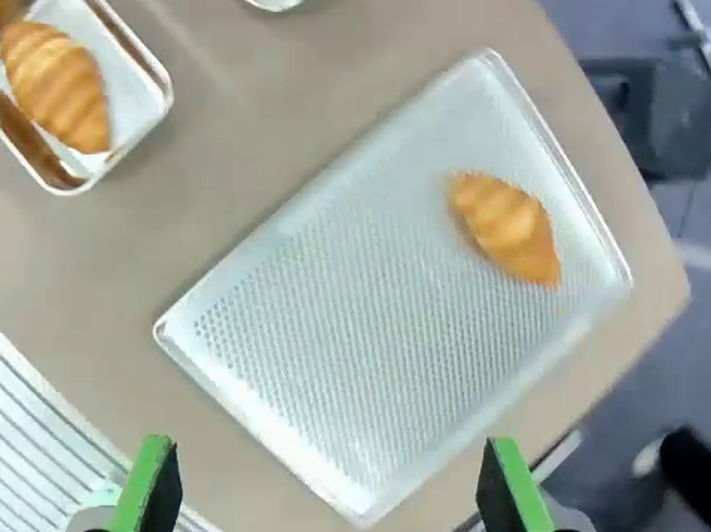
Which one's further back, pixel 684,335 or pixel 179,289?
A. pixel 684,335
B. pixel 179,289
A.
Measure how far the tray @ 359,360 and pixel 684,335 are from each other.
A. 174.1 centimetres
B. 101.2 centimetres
A.
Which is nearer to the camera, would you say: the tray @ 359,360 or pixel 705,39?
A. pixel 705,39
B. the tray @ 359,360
B.
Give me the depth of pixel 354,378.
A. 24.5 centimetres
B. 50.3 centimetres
B.
